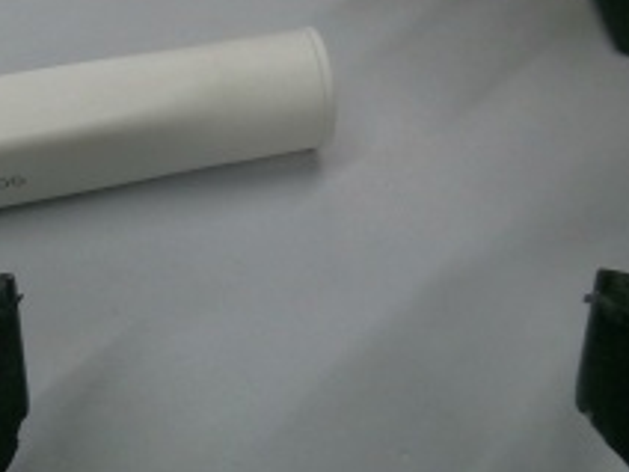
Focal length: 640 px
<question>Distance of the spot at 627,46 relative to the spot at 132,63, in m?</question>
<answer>0.082</answer>
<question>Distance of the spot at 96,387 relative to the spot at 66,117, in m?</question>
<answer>0.049</answer>
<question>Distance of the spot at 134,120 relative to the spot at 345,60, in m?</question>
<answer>0.062</answer>
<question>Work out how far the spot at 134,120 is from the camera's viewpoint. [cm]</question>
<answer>11.5</answer>
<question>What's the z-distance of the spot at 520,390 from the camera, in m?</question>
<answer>0.119</answer>
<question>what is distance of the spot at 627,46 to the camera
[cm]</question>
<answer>10.5</answer>
